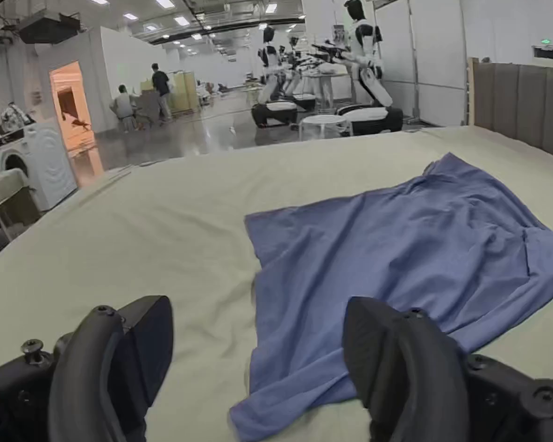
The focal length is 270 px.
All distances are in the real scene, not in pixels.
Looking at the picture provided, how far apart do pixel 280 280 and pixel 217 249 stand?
0.501 feet

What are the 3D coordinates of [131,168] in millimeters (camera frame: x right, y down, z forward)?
(-666, -227, 1086)

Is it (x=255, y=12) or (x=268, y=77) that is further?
(x=255, y=12)

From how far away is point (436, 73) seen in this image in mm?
2561

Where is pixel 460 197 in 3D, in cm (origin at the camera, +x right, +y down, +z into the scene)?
(44.4, -4.2, 54.2)

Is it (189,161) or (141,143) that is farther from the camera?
(141,143)

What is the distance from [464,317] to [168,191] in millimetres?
800

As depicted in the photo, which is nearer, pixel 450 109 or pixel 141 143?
pixel 450 109

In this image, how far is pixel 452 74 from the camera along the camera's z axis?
7.513ft

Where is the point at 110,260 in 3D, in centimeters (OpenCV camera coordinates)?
(-33.7, 9.2, 47.6)

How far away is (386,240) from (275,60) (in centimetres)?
383.9

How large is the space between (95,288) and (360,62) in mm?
2725

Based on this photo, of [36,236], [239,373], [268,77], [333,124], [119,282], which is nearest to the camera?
[239,373]

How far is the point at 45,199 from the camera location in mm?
1848

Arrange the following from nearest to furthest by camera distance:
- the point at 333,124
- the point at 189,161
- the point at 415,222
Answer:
the point at 415,222 → the point at 189,161 → the point at 333,124

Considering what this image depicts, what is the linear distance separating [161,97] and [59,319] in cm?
700.8

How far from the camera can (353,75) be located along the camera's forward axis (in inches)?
99.68

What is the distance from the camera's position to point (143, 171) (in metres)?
1.02

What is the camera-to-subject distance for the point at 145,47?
244.19 inches

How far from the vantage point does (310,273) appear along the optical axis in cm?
39.6

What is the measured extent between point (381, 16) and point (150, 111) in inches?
220.67

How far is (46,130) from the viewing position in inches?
71.63

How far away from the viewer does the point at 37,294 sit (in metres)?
0.38
